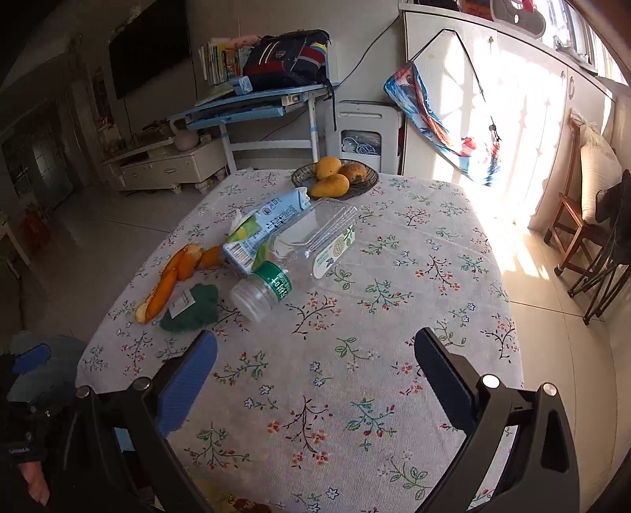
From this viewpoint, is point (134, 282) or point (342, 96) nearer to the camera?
point (134, 282)

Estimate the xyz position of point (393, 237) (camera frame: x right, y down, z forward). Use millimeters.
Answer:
(100, -35, 296)

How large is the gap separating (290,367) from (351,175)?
311 millimetres

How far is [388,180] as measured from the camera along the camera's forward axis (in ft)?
1.328

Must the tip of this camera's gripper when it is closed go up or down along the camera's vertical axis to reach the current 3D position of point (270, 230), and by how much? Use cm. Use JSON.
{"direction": "up", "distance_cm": 7.4}

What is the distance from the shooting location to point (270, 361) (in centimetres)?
19.4

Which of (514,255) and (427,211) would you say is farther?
(514,255)

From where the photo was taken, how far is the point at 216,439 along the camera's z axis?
14.2 centimetres

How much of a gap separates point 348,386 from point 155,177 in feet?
6.184

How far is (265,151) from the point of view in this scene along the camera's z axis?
1443mm

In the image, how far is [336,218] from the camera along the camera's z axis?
9.69 inches

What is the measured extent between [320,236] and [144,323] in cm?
22.4

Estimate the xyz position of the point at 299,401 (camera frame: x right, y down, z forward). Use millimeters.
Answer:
(-13, 106, 167)

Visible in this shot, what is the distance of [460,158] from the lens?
0.831 metres

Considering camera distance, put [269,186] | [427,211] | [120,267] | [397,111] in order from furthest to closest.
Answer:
[120,267] > [397,111] > [269,186] > [427,211]

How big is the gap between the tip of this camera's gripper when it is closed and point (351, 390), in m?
0.078

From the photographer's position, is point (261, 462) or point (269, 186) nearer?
point (261, 462)

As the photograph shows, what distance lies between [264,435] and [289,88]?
90.6 centimetres

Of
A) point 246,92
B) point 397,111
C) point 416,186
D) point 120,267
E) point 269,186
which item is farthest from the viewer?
point 120,267

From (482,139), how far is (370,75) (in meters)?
0.630

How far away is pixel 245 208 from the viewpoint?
0.380 meters

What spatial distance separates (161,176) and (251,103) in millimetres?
980

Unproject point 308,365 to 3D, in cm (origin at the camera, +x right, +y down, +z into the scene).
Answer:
(-0.6, 8.3, 19.0)

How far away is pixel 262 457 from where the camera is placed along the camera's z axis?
13.3cm

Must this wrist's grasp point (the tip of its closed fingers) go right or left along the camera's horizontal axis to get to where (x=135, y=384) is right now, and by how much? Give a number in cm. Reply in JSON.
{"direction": "left", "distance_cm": 6.3}

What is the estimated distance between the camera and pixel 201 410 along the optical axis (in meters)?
0.160

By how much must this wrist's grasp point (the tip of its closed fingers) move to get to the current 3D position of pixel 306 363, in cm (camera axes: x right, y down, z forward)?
(-0.8, 4.6, 6.2)
